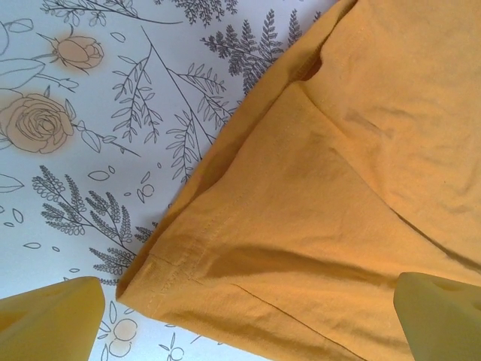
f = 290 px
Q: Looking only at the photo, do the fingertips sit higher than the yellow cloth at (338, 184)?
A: No
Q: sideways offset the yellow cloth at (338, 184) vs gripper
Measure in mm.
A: Right 59 mm
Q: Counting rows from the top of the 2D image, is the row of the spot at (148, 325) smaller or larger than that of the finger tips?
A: Larger
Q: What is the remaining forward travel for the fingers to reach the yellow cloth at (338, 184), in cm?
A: 9.7 cm
